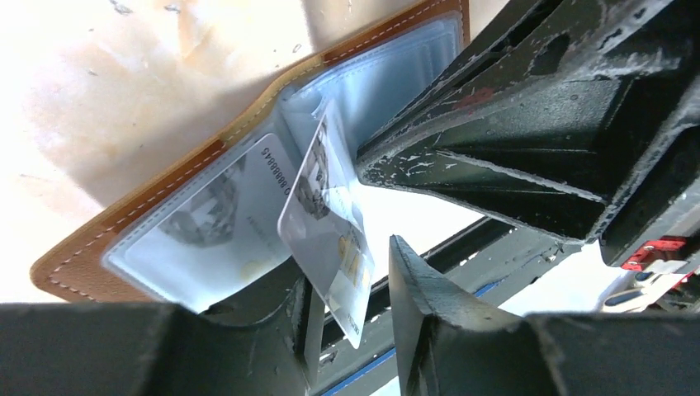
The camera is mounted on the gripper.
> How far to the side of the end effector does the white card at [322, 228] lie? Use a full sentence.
To be in line with the white card at [322, 228], the fingertips should slide 10 millimeters left.
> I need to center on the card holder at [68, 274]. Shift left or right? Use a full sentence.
Relative to the end effector, the card holder at [68, 274] falls on the left.
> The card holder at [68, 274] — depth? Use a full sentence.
The depth of the card holder at [68, 274] is 116 millimeters.
